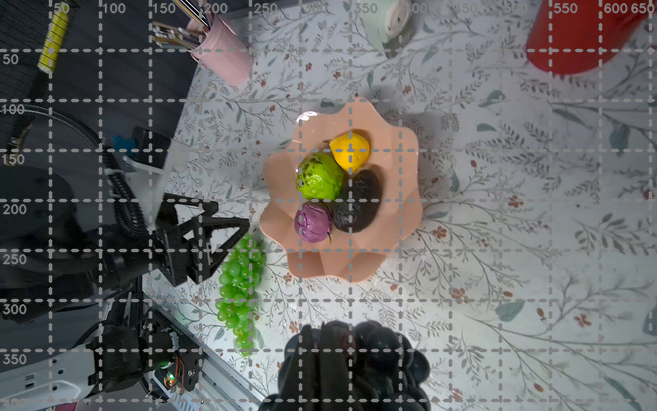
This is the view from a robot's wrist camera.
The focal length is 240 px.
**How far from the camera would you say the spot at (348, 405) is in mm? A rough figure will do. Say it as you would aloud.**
fifty-nine millimetres

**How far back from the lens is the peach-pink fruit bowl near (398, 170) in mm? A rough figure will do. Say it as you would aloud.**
three hundred thirty-six millimetres

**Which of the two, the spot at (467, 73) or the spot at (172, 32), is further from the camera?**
the spot at (172, 32)

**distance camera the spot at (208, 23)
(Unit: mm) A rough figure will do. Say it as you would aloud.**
four hundred sixty-four millimetres

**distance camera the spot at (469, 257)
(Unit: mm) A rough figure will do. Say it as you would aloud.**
three hundred eleven millimetres

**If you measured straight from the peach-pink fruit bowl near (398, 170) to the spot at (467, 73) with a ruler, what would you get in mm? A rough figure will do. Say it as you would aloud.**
one hundred sixty-nine millimetres

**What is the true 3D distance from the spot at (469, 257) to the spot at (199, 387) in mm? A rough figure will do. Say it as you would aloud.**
five hundred seventeen millimetres

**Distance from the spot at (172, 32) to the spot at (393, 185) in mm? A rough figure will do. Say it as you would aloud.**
four hundred sixty-nine millimetres

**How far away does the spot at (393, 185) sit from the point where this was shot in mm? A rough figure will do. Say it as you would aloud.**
three hundred forty-four millimetres

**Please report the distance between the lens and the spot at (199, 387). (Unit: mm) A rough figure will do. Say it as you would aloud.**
four hundred fifty-one millimetres

